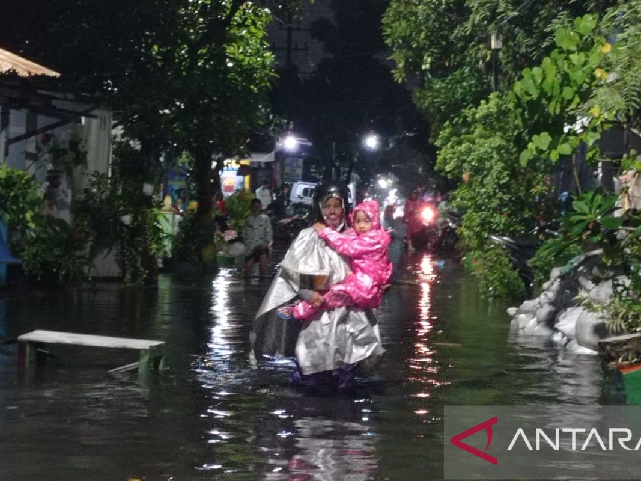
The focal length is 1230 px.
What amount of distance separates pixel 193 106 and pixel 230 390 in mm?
11170

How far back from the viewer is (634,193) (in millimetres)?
21453

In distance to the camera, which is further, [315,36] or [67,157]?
[315,36]

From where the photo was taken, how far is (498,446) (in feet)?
26.7

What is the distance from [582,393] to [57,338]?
4743 mm

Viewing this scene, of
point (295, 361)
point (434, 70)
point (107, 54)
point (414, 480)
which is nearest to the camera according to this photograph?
point (414, 480)

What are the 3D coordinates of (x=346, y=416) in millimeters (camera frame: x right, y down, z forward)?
(197, 1309, 9181)

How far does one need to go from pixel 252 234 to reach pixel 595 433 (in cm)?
1668

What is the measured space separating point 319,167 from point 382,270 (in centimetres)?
6664

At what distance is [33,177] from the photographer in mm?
18929

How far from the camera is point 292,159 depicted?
65180 millimetres

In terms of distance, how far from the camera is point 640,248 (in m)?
9.57

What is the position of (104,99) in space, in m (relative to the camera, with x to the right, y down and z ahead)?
(-3.42, -2.23, 19.53)

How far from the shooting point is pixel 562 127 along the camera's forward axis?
36.7ft

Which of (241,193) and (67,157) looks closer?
(67,157)

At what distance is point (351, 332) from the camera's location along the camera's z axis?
33.9 feet

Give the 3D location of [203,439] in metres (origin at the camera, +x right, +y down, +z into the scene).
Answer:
(-0.78, 1.33, 8.23)

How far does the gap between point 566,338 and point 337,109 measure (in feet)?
182

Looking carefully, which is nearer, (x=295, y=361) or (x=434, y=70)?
(x=295, y=361)

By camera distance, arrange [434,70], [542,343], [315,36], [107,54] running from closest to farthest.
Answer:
[542,343]
[107,54]
[434,70]
[315,36]

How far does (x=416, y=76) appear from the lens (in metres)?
27.2

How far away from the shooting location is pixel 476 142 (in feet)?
68.5

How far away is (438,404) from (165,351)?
382 centimetres
